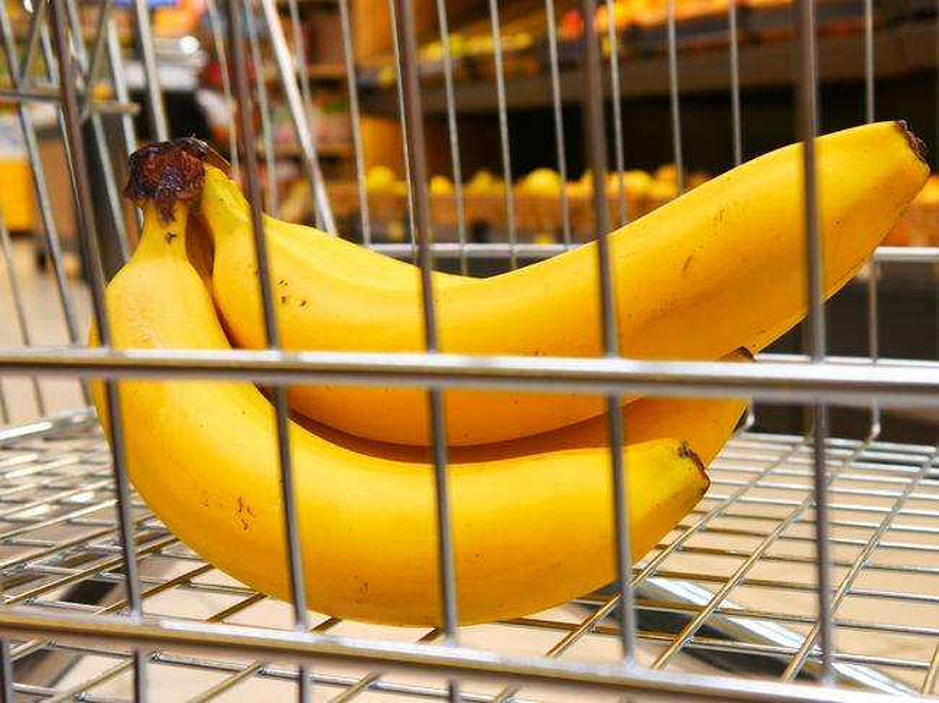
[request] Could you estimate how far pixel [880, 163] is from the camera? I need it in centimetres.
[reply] It's roughly 42.1 centimetres from the lens.
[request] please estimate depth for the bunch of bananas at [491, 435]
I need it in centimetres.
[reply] 45.1 centimetres, roughly.
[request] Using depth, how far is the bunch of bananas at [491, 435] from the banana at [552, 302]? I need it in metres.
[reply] Close to 0.042 metres.
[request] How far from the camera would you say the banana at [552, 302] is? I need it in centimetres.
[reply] 43.4 centimetres from the camera.
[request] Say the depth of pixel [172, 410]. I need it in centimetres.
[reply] Close to 44.5 centimetres.
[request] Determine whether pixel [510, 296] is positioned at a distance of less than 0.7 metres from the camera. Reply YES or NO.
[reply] YES.
